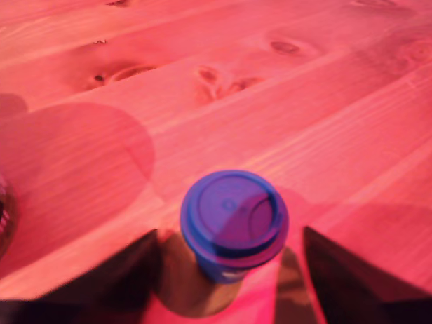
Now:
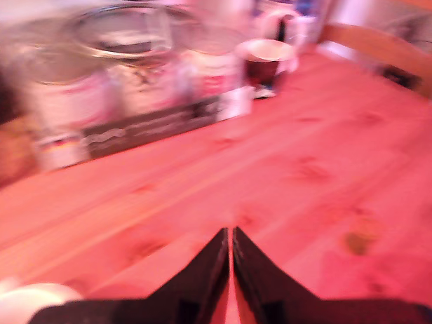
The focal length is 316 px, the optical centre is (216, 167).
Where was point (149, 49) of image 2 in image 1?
out of view
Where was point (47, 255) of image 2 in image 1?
out of view
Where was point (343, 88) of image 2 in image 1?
out of view
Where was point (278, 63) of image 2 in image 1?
out of view
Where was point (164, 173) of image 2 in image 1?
out of view
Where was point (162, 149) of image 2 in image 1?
out of view
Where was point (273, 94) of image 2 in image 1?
out of view
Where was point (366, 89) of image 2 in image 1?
out of view
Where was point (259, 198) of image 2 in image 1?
[307, 25]
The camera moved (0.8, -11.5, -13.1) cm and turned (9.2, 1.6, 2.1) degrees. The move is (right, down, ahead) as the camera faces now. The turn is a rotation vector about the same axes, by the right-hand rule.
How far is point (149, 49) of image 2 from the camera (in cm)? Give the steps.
In image 1: out of view, so can't triangulate
Depth by eye ≈ 41.9 cm
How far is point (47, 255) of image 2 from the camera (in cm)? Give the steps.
In image 1: out of view, so can't triangulate
Depth by eye ≈ 32.9 cm
